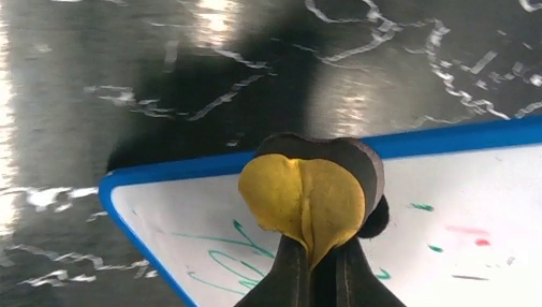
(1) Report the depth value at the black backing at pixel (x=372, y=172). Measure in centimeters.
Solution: About 12 centimeters from the camera.
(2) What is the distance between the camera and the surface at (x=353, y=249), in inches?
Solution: Roughly 5 inches.
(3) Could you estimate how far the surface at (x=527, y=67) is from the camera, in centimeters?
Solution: Roughly 26 centimeters from the viewpoint.
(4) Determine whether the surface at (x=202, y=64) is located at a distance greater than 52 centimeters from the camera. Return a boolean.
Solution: False
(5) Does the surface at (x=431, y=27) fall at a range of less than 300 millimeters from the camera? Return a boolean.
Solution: True
